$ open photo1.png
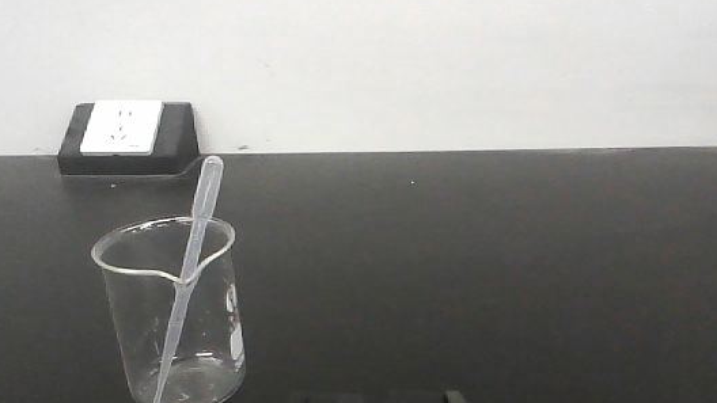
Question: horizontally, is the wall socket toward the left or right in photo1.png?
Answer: left

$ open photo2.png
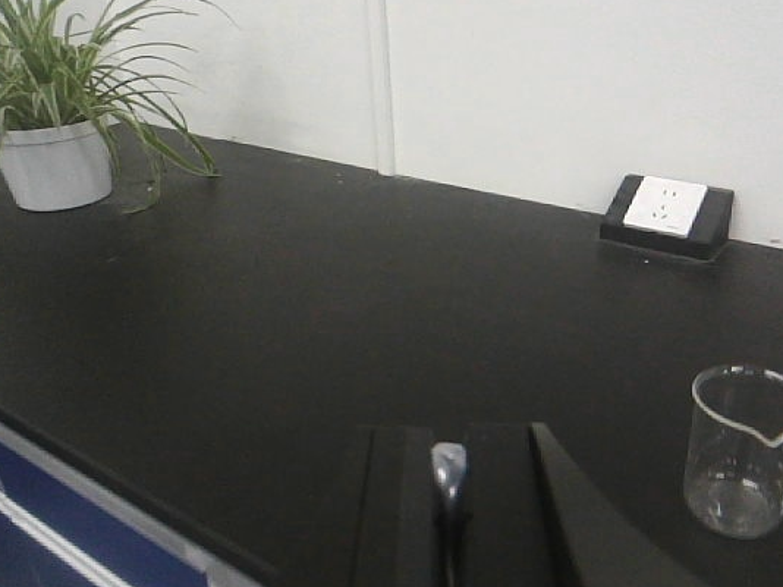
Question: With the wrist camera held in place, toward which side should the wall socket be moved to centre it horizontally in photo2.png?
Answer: left

